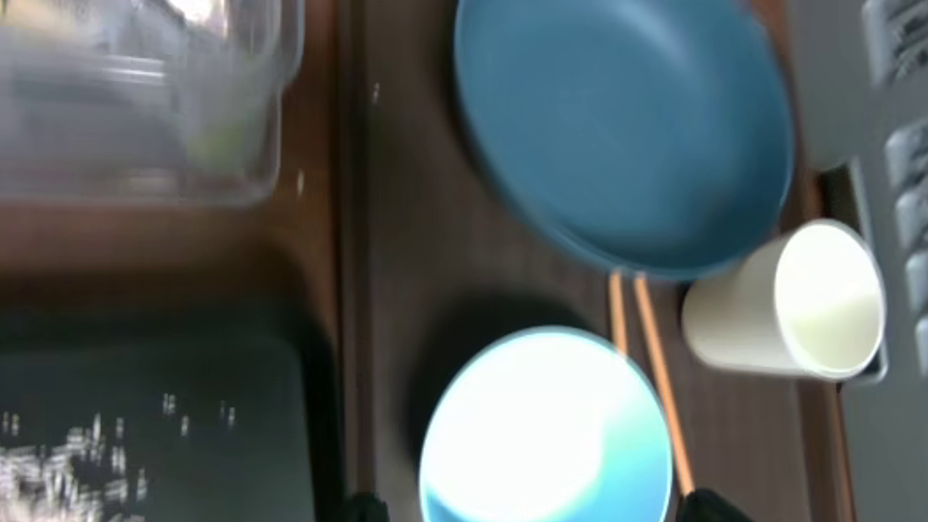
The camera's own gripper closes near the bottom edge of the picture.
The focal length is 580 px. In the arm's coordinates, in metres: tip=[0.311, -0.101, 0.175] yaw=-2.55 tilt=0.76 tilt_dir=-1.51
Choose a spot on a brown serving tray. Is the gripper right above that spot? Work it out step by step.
Brown serving tray: at (452, 277)
Spot straight below the gripper: (353, 455)
Gap right in the picture ≈ 0.042 m
Gap up in the picture ≈ 0.086 m
Picture right, in the arm's axes = (cos(yaw), sin(yaw)) = (cos(-2.55), sin(-2.55)) = (-0.830, -0.558)
Picture up, in the arm's axes = (-sin(yaw), cos(yaw)) = (0.558, -0.830)
Move = gap right × picture right + gap up × picture up = 0.042 × (-0.830, -0.558) + 0.086 × (0.558, -0.830) = (0.013, -0.095) m
Goal = tip + move = (0.311, -0.101) + (0.013, -0.095) = (0.324, -0.196) m
Distance to move = √(0.013² + (-0.095)²) = 0.096 m
Lined up (within 0.02 m)? 0.096 ≥ 0.02, so no
